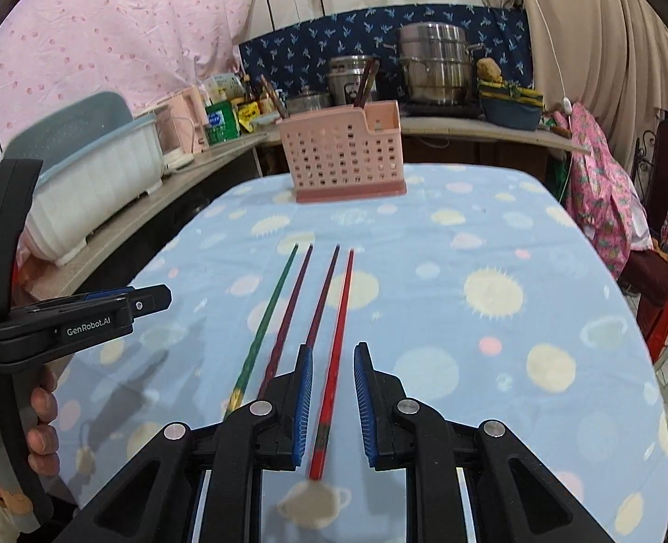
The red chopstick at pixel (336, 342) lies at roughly 0.225 m from the camera.
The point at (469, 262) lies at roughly 0.274 m from the camera.
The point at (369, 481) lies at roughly 0.136 m from the camera.
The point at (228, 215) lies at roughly 0.488 m from the camera.
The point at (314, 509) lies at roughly 0.126 m from the camera.
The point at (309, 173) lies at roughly 0.439 m from the camera.
